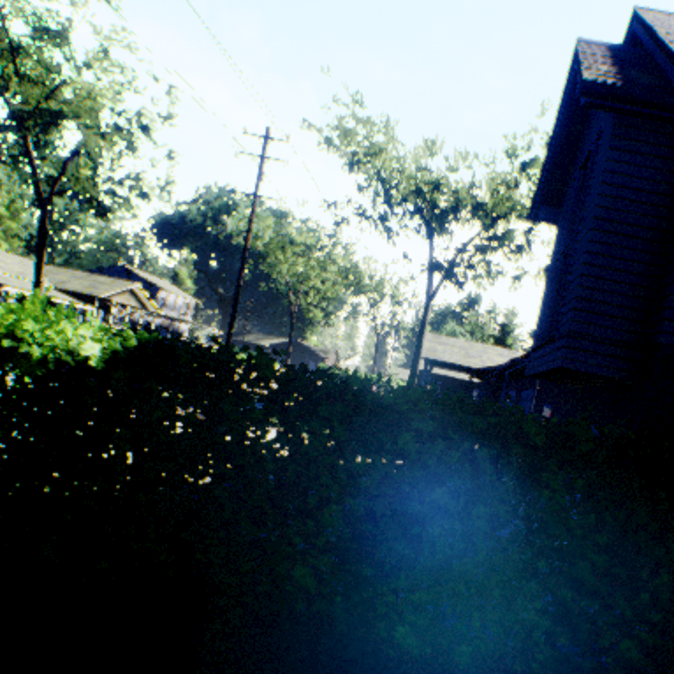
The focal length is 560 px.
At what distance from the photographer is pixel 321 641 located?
171 inches

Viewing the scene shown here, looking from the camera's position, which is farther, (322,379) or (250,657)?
(322,379)

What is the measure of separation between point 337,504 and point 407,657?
1404 mm

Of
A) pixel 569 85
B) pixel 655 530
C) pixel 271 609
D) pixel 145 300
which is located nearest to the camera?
pixel 655 530

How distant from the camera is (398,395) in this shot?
15.7ft

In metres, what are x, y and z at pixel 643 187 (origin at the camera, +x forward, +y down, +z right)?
(7.91, -2.11, 4.41)

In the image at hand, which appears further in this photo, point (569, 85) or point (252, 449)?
point (569, 85)

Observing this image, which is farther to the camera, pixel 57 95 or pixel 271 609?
pixel 57 95

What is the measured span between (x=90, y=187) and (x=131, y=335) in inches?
1555

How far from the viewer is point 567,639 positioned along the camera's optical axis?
387cm

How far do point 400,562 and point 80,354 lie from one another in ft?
10.3

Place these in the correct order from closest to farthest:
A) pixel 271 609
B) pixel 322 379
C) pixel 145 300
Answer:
pixel 271 609 < pixel 322 379 < pixel 145 300

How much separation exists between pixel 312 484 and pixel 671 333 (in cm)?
553

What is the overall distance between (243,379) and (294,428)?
0.56 metres

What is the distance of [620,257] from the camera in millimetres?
7868

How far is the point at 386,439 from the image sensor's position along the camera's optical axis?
14.4 ft

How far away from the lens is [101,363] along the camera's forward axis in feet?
15.8

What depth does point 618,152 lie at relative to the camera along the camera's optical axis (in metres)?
8.04

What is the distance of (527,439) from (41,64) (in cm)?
3995

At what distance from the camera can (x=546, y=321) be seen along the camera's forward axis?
10490 mm

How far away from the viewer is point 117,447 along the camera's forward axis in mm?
4783

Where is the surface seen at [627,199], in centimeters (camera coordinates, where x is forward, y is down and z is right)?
(794, -194, 420)

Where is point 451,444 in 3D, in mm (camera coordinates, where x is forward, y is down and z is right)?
(4212, 850, 893)
